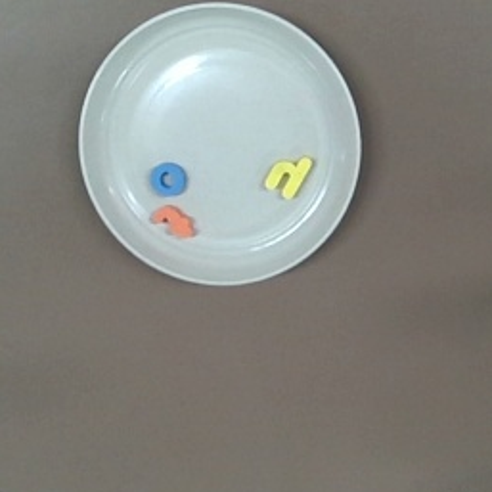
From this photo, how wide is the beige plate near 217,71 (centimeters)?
19.9 centimeters

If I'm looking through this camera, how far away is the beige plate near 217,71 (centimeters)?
52.4 centimeters

